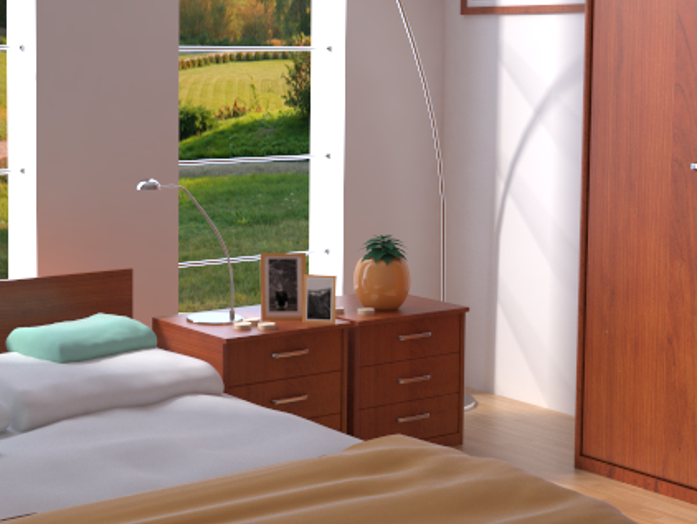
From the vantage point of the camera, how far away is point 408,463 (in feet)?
10.3

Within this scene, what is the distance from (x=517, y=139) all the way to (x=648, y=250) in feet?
3.51

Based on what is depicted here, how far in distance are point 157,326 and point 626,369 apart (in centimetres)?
133

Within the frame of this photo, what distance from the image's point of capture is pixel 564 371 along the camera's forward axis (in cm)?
502

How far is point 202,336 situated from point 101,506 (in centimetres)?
130

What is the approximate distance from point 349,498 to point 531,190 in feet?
7.64

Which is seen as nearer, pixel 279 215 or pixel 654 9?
pixel 654 9

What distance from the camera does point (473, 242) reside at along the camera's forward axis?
208 inches

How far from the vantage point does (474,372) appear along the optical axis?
5346mm

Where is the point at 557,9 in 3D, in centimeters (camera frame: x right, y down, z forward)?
(68, -83, 487)

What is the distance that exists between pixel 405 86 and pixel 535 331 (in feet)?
3.16

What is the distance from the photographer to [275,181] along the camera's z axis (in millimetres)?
6942

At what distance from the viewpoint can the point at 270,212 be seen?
6.96 m

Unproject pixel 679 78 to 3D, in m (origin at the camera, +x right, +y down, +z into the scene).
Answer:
(0.87, -0.49, 3.98)

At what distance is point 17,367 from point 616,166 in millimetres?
1744

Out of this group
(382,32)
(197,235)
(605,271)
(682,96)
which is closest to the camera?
(682,96)

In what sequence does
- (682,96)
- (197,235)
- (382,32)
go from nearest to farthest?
(682,96)
(382,32)
(197,235)

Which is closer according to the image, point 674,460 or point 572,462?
point 674,460

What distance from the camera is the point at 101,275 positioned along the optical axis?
166 inches

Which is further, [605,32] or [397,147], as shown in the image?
[397,147]

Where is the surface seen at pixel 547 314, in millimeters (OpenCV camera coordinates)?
(663, 174, 5056)

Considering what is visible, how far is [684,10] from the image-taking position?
13.0ft

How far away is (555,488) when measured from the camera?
303 cm
